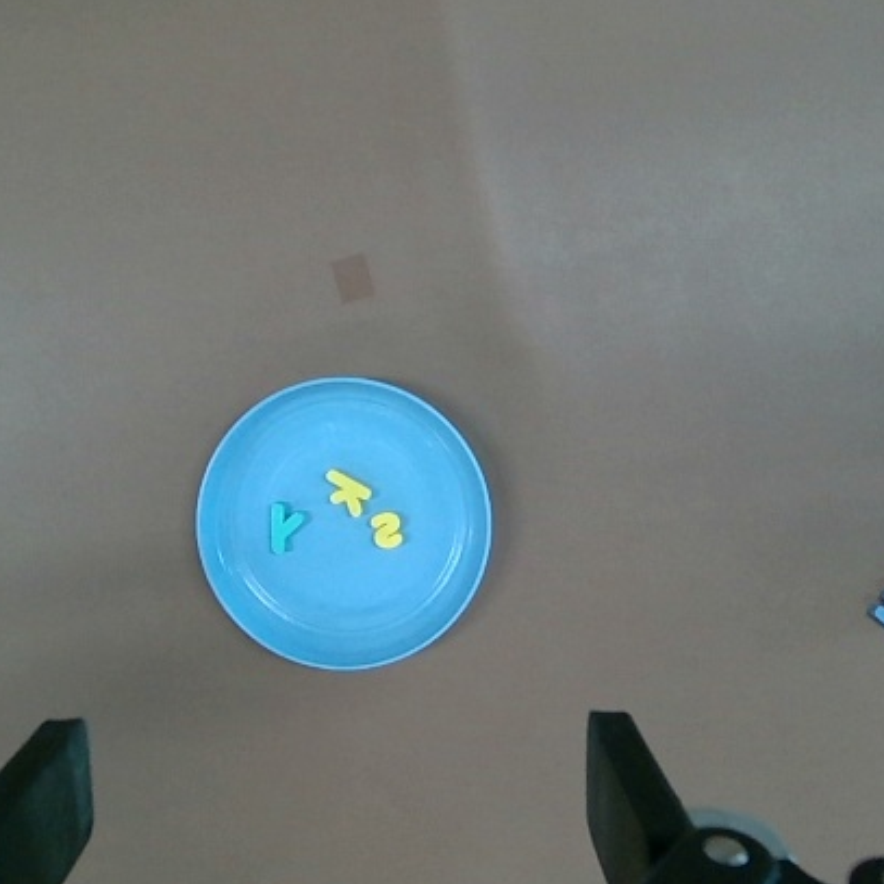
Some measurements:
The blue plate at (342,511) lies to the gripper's left.
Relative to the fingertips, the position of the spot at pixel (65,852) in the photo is lower.
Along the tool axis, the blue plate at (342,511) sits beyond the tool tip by 41.5 centimeters.
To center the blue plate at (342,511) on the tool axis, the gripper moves 2.7 centimeters left and 4.2 centimeters down.
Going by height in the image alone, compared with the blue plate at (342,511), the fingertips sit lower.
